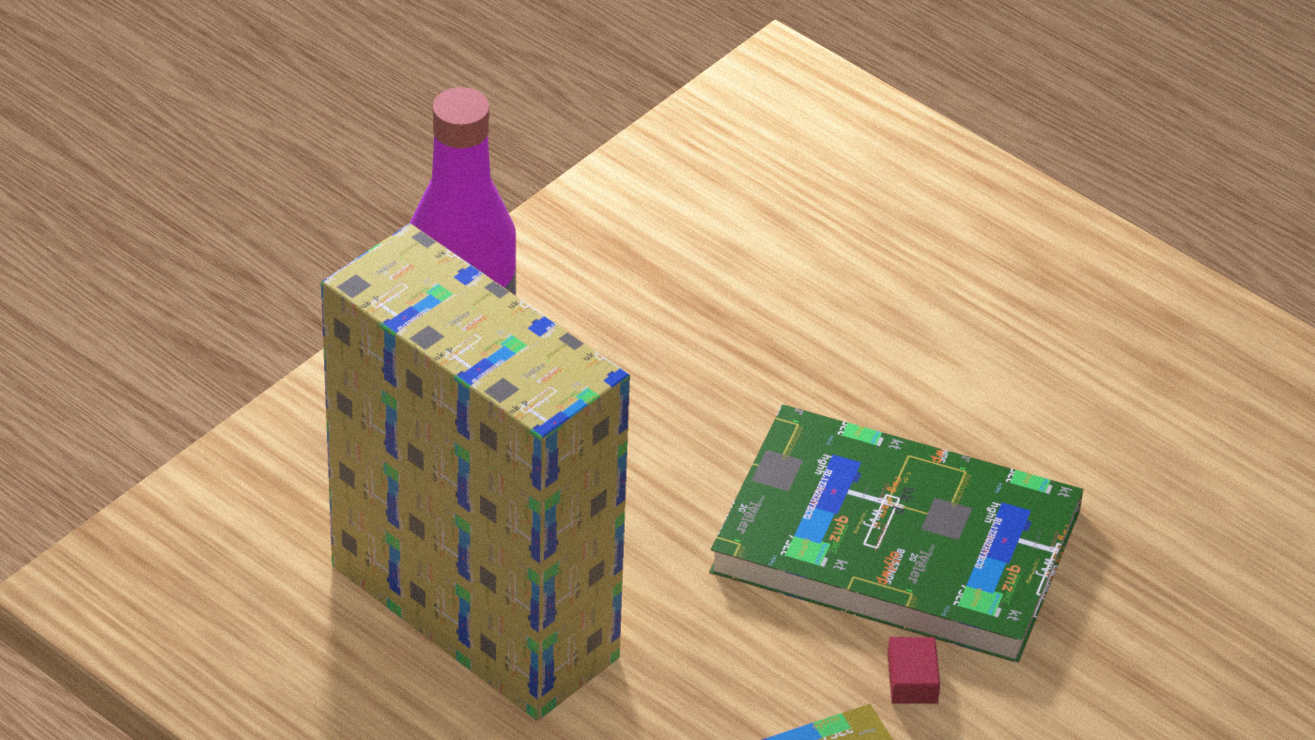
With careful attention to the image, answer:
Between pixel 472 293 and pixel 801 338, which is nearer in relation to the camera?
pixel 472 293

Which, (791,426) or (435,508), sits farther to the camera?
(791,426)

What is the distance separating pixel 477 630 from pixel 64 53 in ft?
5.619

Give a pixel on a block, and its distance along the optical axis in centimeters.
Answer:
(913,670), 211.9 centimeters

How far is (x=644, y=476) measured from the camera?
2.238 meters

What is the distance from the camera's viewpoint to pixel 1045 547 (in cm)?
218.3

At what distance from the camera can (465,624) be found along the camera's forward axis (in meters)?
2.108

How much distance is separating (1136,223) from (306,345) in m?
0.757

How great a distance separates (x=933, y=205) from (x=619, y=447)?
45.4 centimetres

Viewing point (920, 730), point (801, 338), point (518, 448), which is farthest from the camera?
point (801, 338)

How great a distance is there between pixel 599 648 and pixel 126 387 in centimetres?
134.4

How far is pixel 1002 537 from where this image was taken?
218.7cm

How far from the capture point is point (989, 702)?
212.6cm

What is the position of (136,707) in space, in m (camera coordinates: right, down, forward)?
(-0.277, 0.180, 2.106)

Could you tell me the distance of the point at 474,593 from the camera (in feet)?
6.832

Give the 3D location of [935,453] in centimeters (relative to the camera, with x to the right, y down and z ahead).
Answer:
(15.7, 4.7, 223.1)

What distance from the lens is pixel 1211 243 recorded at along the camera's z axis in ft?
11.670

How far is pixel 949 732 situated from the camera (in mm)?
2111
